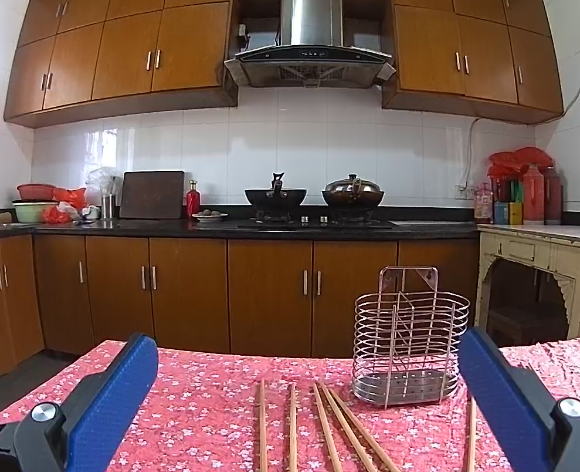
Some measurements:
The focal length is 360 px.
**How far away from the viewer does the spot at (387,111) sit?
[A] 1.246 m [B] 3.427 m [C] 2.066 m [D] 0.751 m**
C

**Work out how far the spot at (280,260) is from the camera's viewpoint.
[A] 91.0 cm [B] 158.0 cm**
B

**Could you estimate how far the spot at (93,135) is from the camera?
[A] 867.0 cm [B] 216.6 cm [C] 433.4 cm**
B

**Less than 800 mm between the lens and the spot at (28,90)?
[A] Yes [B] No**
B

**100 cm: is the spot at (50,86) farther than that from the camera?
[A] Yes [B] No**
A

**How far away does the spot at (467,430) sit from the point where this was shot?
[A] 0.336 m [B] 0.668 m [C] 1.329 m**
A

